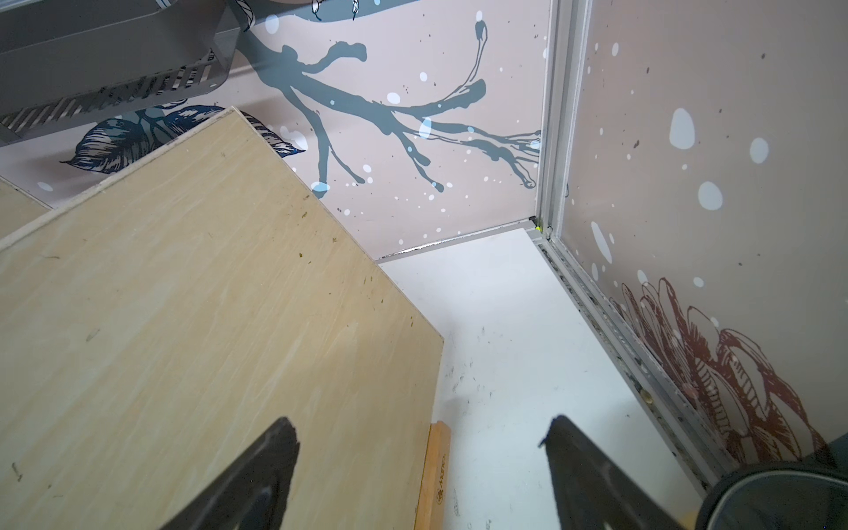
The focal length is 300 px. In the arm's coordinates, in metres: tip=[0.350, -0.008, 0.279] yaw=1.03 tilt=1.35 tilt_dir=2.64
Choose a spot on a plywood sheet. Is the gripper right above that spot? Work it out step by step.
Plywood sheet: pixel (198, 312)
Going straight down, the gripper lands: below the picture
Gap right in the picture ≈ -0.128 m
Gap up in the picture ≈ 0.068 m
Picture right, in the arm's axes = (cos(yaw), sin(yaw)) = (cos(1.03), sin(1.03)) = (0.515, 0.857)
Picture up, in the arm's axes = (-sin(yaw), cos(yaw)) = (-0.857, 0.515)
Move = gap right * picture right + gap up * picture up = -0.128 * (0.515, 0.857) + 0.068 * (-0.857, 0.515) = (-0.124, -0.075) m
New position = tip + move = (0.350, -0.008) + (-0.124, -0.075) = (0.226, -0.083) m
Distance to move = sqrt((-0.124)^2 + (-0.075)^2) = 0.145 m
Lined up (within 0.02 m)? 0.145 >= 0.02, so no
